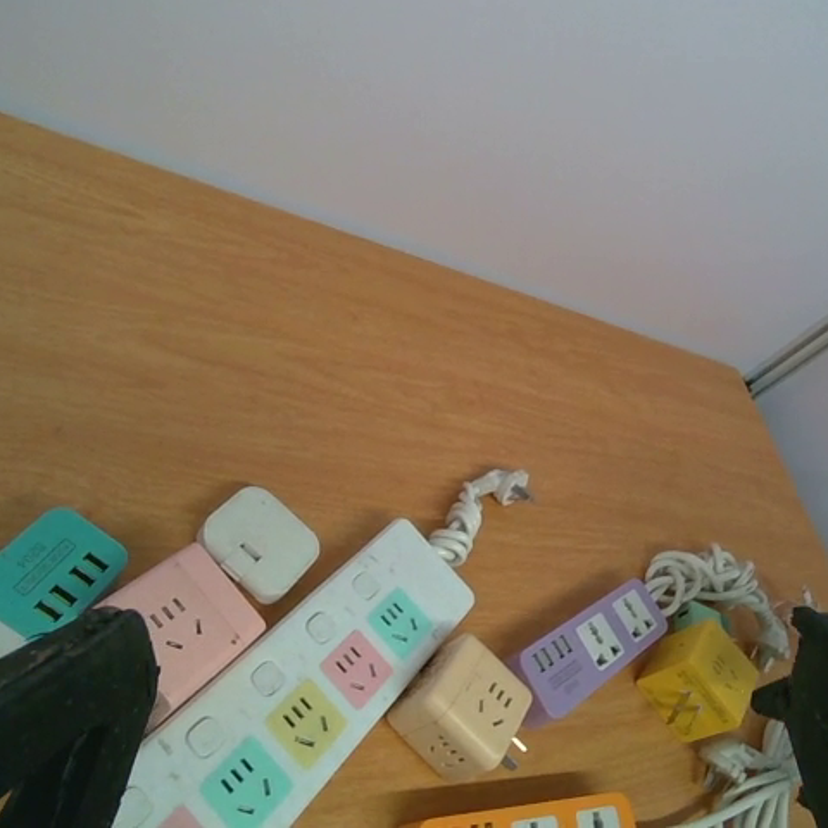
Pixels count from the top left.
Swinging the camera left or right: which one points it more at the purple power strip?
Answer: right
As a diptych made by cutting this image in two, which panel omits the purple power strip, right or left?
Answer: left
